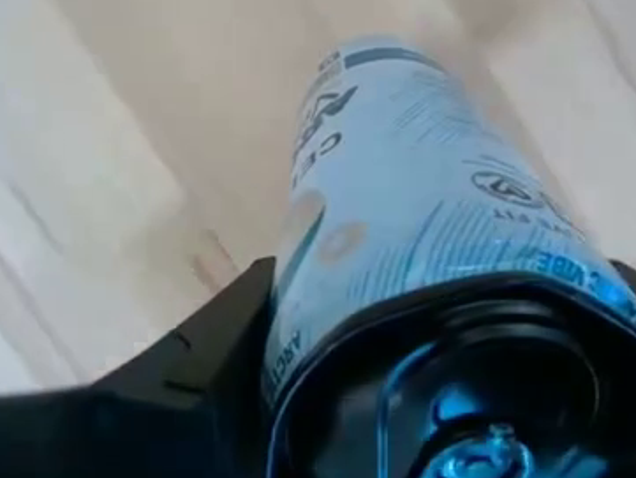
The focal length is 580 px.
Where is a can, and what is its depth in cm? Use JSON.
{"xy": [446, 284], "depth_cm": 6.3}
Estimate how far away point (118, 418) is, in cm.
4.0
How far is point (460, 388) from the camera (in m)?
0.07
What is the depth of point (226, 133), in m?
0.26
